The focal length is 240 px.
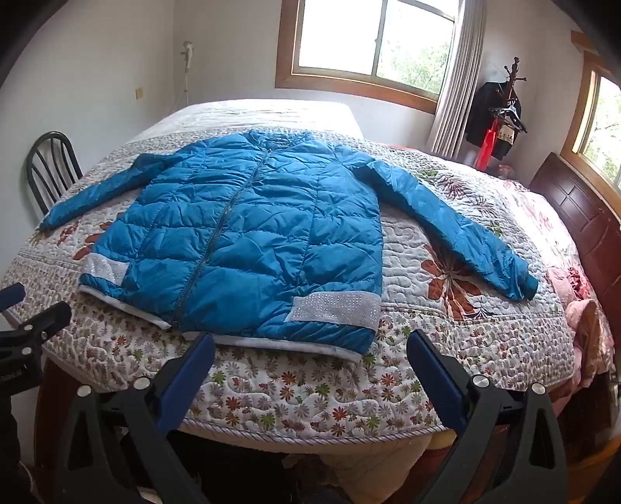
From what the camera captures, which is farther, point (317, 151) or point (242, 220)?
point (317, 151)

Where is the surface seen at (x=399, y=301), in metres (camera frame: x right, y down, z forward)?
(0.114, 0.047, 0.287)

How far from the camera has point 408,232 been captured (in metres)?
0.371

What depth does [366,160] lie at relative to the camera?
0.502 m

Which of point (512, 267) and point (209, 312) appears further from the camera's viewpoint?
point (512, 267)

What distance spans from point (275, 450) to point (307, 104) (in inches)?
53.03

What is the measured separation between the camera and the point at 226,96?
1.609 m

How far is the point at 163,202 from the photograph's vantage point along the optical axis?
0.355 m

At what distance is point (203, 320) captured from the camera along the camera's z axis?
0.217 m

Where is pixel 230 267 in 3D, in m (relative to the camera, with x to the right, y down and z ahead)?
(-0.091, 0.004, 0.263)

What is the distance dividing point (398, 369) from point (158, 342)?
0.864 ft

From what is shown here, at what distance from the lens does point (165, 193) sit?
367mm

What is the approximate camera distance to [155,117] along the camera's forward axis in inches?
54.71

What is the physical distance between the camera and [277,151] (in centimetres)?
52.9

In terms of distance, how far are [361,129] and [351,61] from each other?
26.89 inches

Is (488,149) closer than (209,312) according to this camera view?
No

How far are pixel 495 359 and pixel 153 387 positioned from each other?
412 millimetres
